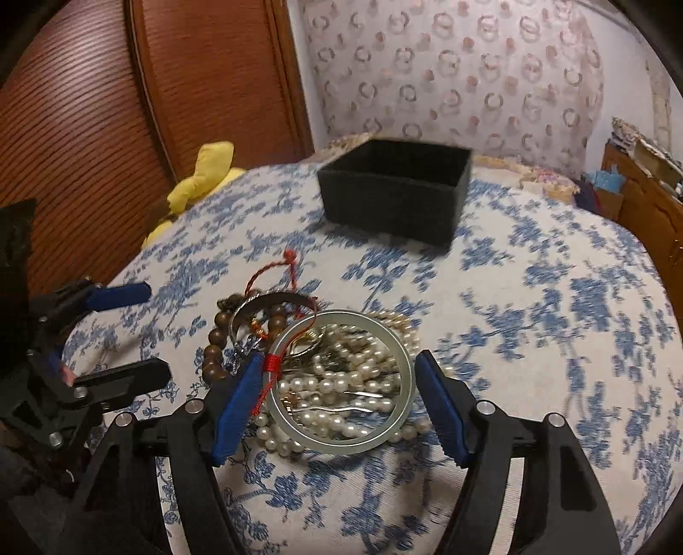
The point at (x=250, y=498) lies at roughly ten centimetres from the camera.
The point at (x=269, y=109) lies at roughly ninety-nine centimetres from the camera.
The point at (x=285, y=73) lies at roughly ninety-six centimetres from the camera.
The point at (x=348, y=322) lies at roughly fourteen centimetres from the camera.
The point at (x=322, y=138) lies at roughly two hundred eleven centimetres from the camera.
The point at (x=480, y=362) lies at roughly fourteen centimetres from the camera.
